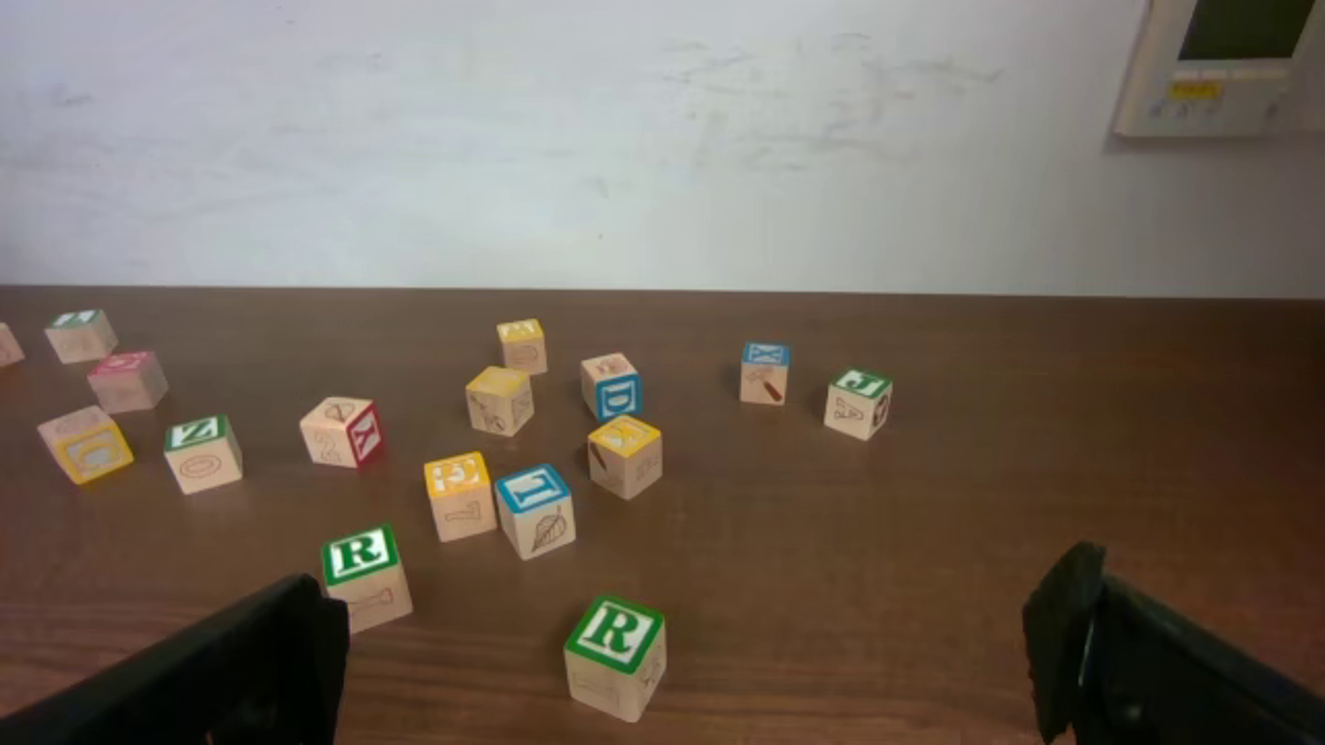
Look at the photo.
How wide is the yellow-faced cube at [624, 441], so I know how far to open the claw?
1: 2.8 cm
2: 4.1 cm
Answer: 2
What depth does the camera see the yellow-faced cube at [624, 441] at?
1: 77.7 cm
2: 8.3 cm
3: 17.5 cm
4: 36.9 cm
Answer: 4
